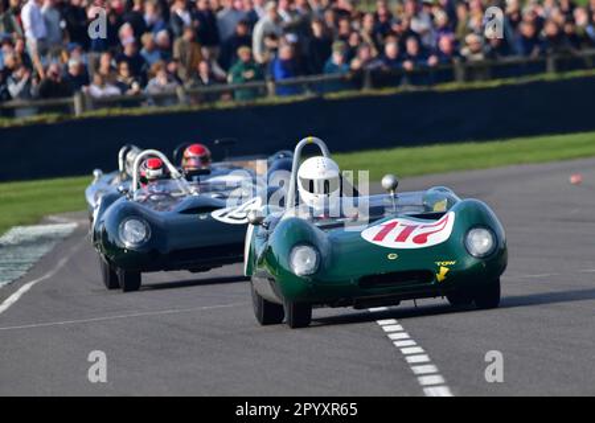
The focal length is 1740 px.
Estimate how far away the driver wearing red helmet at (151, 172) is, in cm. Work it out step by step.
Edge pixels: (147, 158), (147, 184)
True size ~ 27.7 cm
Size in pixels = 184 - 158 = 26 px
Depth = focal length * true size / size in pixels = 1740 * 27.7 / 26 = 1853.8 cm
